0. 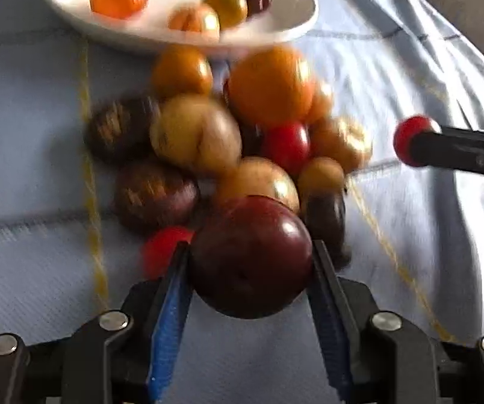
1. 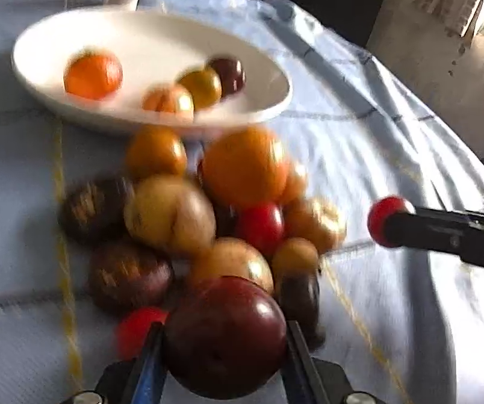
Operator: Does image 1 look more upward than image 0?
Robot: yes
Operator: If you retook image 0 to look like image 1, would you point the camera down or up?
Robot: up
